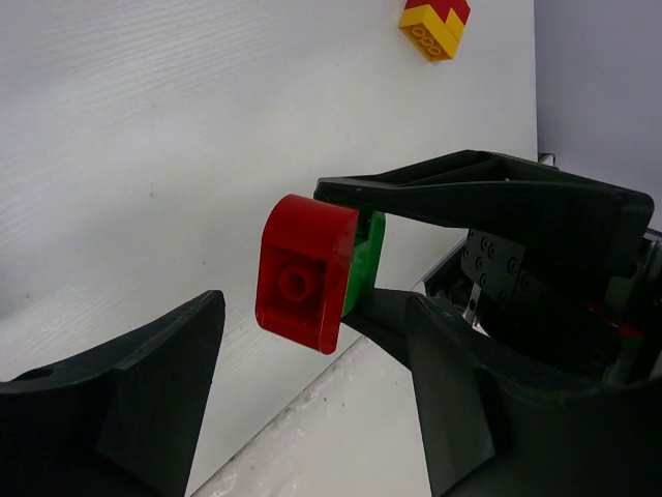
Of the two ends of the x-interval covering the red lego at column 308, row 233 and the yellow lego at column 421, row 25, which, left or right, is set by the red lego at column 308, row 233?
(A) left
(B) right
A
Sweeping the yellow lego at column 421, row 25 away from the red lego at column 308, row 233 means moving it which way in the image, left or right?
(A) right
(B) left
A
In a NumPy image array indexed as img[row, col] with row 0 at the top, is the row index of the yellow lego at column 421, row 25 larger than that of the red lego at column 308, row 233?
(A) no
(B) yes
A
